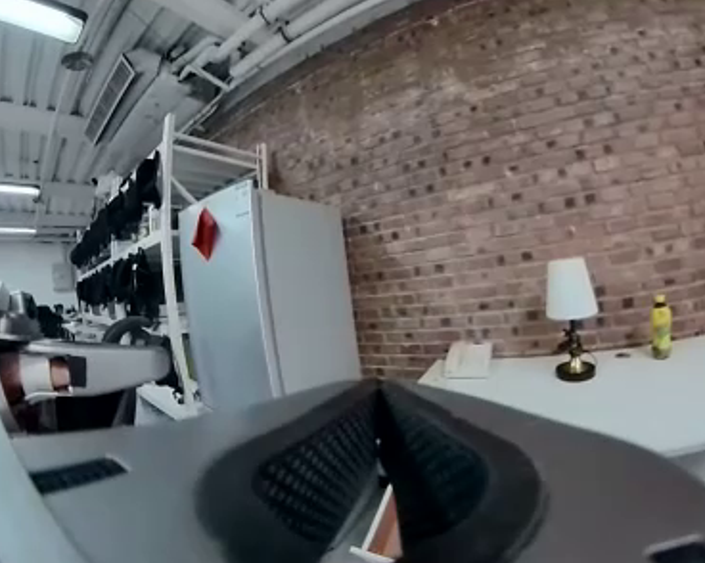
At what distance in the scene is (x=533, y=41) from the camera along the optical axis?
2.745ft

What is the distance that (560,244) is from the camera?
928 mm

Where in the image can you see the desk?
(669, 387)

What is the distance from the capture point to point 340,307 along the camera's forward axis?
1.30 metres

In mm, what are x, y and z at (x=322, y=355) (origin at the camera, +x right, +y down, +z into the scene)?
(-121, 299, 1176)

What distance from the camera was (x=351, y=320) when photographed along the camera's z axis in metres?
1.37

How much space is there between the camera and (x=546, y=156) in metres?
0.91

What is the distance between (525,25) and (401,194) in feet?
3.26

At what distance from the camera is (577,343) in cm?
76.6

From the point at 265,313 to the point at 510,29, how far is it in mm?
1564

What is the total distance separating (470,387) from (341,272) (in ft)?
2.40

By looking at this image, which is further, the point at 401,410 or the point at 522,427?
the point at 401,410

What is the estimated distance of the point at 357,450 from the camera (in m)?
0.10

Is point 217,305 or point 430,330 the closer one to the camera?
point 217,305

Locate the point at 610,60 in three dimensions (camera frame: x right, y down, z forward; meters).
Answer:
(1.037, -0.870, 0.685)

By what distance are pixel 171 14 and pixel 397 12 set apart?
1.50 metres

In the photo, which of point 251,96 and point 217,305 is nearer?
point 217,305

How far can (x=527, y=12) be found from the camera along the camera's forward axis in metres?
0.82
